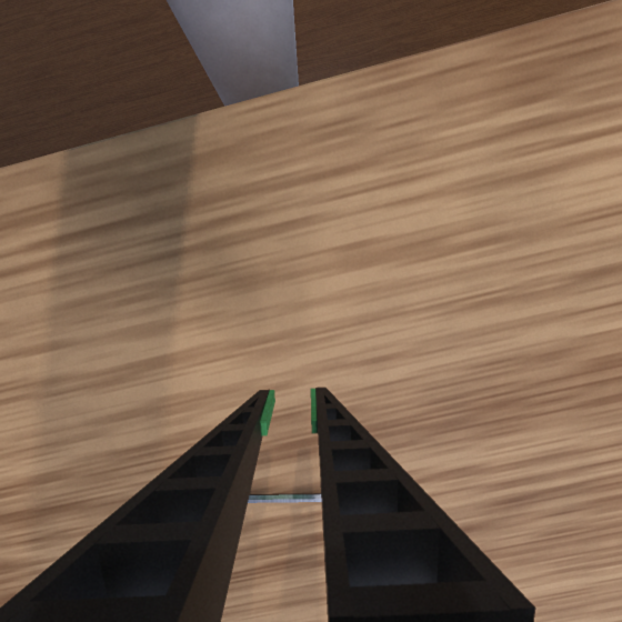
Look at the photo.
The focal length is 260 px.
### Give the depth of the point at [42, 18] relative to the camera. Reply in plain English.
The camera is 77.3 centimetres from the point at [42, 18].

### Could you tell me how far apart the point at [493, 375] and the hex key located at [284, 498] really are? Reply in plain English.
My estimate is 15.3 centimetres.

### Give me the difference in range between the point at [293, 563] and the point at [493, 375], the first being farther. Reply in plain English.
The point at [293, 563] is farther by 2.6 centimetres.

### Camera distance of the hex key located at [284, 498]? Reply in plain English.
I'd say 17.1 centimetres.

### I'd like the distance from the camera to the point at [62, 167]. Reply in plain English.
It's roughly 13.7 centimetres from the lens.

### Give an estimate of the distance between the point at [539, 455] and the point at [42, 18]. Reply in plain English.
approx 146.8 centimetres

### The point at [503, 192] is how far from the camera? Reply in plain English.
Roughly 14.0 centimetres.

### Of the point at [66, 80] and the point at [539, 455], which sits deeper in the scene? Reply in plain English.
The point at [66, 80] is the more distant one.

